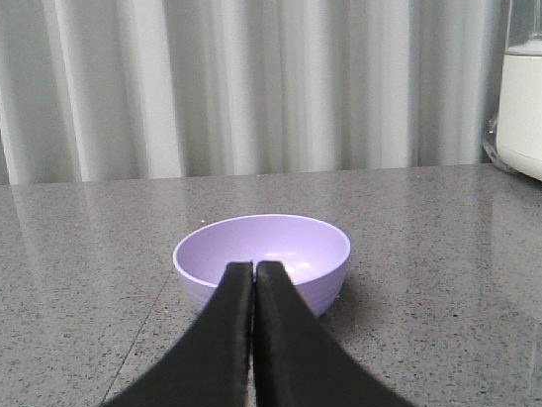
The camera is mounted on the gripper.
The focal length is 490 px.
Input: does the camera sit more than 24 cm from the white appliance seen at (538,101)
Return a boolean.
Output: True
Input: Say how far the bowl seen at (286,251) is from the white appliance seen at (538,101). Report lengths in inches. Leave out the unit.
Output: 14.9
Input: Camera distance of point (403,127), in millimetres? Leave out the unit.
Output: 755
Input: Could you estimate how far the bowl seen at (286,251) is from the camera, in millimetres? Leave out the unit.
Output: 430
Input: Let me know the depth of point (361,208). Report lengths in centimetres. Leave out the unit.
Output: 60.7
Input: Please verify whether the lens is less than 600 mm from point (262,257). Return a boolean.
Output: True
